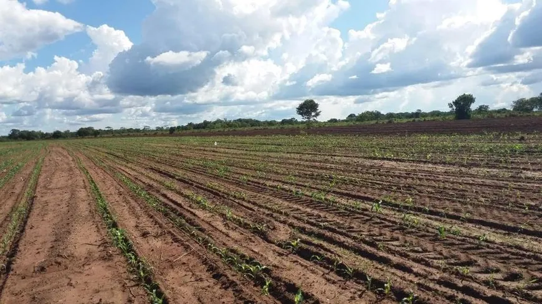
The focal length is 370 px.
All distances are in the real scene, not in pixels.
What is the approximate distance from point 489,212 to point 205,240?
576 cm

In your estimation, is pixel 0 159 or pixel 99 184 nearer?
pixel 99 184

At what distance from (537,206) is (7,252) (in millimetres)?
10757

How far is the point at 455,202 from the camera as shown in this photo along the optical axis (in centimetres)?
842

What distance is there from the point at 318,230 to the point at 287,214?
4.70 ft

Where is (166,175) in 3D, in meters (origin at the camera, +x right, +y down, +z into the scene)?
(-4.53, 0.99, 15.95)

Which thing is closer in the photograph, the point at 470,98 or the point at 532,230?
the point at 532,230

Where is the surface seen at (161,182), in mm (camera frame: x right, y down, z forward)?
(-4111, 1148, 13898)

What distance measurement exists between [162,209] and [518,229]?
7728 mm

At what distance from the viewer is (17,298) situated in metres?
5.28

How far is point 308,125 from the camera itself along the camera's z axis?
198 feet

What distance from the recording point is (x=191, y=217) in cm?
861

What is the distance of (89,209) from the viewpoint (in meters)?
10.2

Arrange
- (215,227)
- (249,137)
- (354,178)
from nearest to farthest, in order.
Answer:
(215,227)
(354,178)
(249,137)

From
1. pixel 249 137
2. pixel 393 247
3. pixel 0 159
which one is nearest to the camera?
pixel 393 247

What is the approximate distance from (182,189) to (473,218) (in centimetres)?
844

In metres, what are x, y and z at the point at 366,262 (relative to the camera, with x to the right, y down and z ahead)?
(1.41, 1.64, 5.50)

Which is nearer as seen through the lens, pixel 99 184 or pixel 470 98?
pixel 99 184

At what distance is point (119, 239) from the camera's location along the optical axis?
289 inches

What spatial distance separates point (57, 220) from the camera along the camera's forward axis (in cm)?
937

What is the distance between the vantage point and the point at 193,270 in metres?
5.80

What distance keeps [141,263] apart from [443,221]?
18.4 feet

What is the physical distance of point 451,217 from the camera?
24.1 feet
